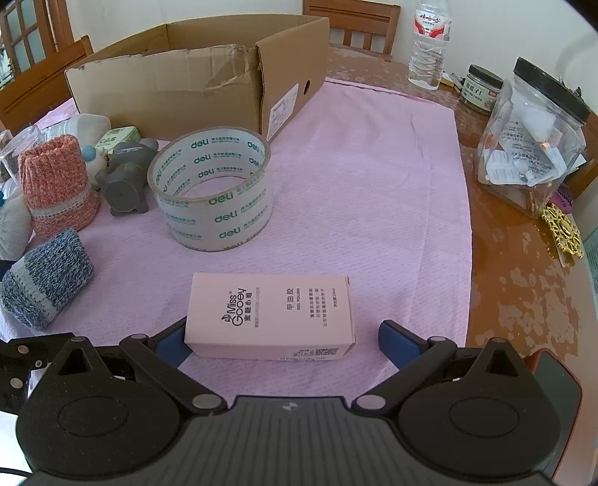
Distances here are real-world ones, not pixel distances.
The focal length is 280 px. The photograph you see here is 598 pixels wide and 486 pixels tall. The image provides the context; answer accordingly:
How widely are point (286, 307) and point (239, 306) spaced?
21mm

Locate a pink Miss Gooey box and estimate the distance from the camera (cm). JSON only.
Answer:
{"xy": [269, 316], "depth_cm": 11.8}

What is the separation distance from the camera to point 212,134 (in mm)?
188

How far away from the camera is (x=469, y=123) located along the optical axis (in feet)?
1.033

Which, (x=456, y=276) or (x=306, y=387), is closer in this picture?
(x=306, y=387)

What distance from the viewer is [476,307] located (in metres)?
0.158

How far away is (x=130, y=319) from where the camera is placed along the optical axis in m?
0.151

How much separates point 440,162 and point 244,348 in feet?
0.846

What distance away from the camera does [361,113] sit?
0.955 feet

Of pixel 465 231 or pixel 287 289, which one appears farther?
pixel 465 231

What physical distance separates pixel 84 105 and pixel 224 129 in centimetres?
25.1

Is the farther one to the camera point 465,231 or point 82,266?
point 465,231

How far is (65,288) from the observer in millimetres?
140

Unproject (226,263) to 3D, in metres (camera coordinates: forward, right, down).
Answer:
(0.174, -0.040, 0.004)

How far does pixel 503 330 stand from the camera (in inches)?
5.80

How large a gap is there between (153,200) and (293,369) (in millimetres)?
168

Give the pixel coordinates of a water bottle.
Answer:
[428,45]

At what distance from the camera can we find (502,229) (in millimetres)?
198

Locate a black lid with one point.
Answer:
[552,91]

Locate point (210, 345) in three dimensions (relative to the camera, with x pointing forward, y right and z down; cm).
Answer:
(11.2, -3.3, 3.8)
